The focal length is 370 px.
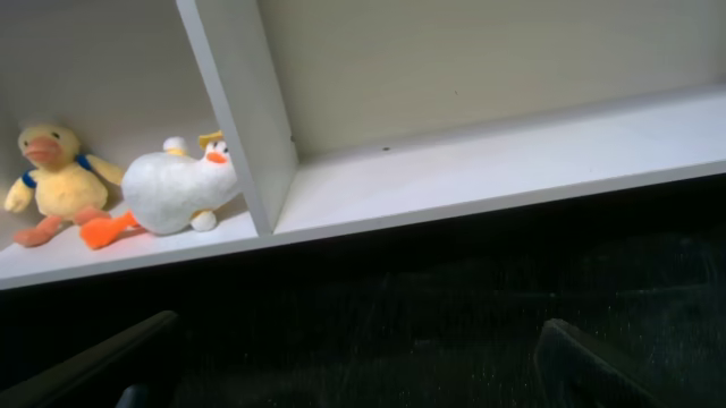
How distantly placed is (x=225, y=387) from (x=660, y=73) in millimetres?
571

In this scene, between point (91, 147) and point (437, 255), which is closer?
point (437, 255)

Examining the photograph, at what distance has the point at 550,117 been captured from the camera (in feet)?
1.468

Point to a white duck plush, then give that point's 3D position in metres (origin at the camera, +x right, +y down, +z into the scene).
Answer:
(171,193), at (-0.163, -0.012, 0.319)

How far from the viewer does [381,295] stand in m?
0.355

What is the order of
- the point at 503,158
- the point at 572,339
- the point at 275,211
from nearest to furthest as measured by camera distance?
1. the point at 572,339
2. the point at 275,211
3. the point at 503,158

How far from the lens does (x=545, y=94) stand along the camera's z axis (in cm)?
44.5

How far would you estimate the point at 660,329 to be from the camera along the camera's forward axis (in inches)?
10.42

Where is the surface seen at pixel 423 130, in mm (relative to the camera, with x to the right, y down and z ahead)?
(79, -96, 467)

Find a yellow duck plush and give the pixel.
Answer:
[51,183]

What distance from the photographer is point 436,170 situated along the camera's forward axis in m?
0.382

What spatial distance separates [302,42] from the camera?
1.352 ft

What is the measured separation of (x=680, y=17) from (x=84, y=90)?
663 millimetres

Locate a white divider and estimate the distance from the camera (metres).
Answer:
[244,113], 0.301 metres

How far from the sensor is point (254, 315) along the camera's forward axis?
366 mm

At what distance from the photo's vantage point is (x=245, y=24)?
1.111 ft

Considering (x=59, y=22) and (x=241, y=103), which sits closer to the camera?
(x=241, y=103)

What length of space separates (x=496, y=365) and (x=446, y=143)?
0.843 ft

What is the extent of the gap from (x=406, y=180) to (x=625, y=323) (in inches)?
8.42

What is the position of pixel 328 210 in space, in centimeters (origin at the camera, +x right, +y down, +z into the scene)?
(-3.1, 0.2, 35.3)
